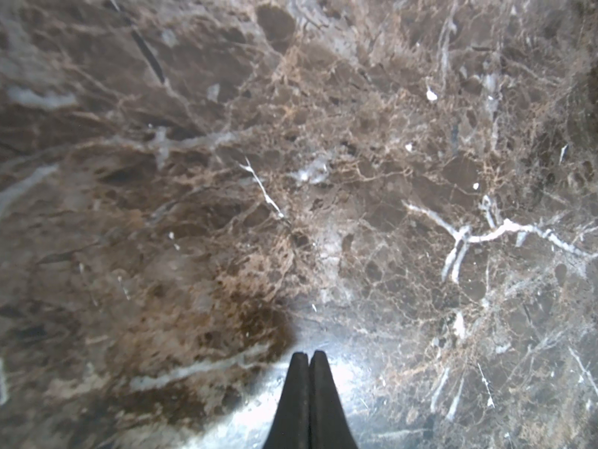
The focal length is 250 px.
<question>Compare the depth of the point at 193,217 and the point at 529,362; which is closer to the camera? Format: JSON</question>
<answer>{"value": "point at 193,217"}</answer>
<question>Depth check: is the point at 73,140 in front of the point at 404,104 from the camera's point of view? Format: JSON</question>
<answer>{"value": true}</answer>
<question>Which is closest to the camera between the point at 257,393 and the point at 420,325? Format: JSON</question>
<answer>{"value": "point at 257,393"}</answer>
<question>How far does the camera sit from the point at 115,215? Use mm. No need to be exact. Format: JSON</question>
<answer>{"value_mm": 84}</answer>
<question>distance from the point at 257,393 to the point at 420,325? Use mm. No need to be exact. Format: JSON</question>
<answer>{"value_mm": 88}</answer>
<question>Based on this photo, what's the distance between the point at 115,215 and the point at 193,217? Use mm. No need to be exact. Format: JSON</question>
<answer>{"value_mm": 23}</answer>
